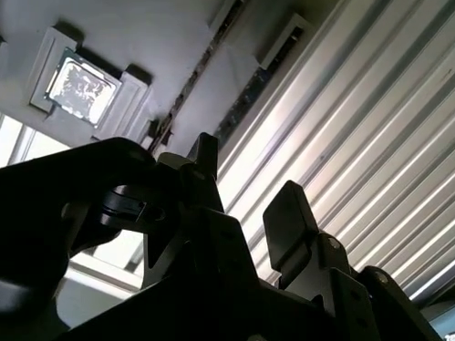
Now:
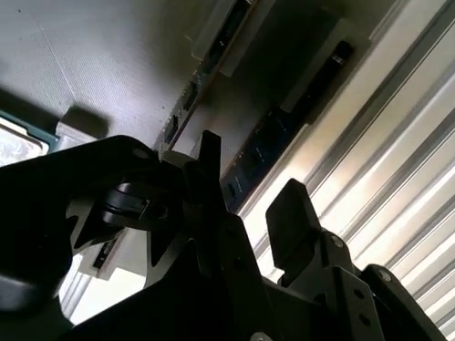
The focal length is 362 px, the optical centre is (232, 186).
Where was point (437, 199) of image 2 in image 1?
[376, 148]
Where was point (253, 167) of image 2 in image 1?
[243, 106]
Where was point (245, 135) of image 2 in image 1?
[240, 89]
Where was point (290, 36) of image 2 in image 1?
[269, 25]
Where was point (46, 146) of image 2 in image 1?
[113, 86]
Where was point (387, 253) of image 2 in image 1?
[342, 190]
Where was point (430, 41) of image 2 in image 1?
[362, 32]
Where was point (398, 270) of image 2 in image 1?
[352, 205]
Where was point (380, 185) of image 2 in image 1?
[334, 134]
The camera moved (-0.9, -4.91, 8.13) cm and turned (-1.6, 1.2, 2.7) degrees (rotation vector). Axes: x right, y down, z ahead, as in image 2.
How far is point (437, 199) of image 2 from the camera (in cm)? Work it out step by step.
In image 1: (376, 148)
Lens distortion: small
With the camera's turn undone = (376, 148) rotated by (1.6, -1.2, -2.7) degrees = (366, 132)
Parallax in x = 366 - 437 = -71 px
Pixels from centre = 366 - 232 = 134 px
Depth = (focal length × move right - pixels from centre × move ahead) / parallax = (362 × (-0.9) - 134 × 8.13) / (-71) = (-325.8 - 1089.42) / (-71) = -1415.22 / (-71) = 19.9 cm
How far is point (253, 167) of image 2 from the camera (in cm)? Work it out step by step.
In image 1: (243, 106)
Lens distortion: small
With the camera's turn undone = (243, 106) rotated by (1.6, -1.2, -2.7) degrees = (231, 95)
Parallax in y = 95 - 167 = -72 px
Pixels from centre = 95 - 186 = -91 px
Depth = (focal length × move down - pixels from centre × move ahead) / parallax = (362 × (-4.91) - (-91) × 8.13) / (-72) = (-1777.42 - (-739.83)) / (-72) = -1037.59 / (-72) = 14.4 cm
